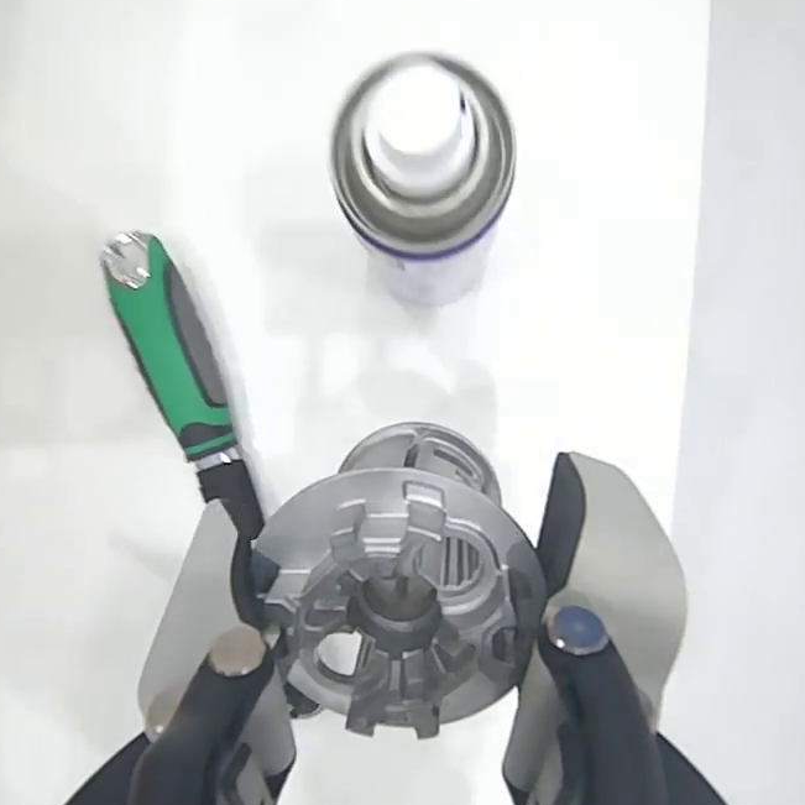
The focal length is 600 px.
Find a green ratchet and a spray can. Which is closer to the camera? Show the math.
Green ratchet: at (166, 354), depth ≈ 22.2 cm
Spray can: at (422, 184), depth ≈ 13.0 cm
Depths: 13.0 < 22.2
Answer: spray can
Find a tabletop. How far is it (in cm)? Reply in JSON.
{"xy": [17, 10], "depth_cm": 22.7}
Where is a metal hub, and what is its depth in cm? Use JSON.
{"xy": [386, 615], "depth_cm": 11.2}
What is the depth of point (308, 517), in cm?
10.8
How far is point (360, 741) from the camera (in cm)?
27.0
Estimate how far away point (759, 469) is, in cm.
84.6
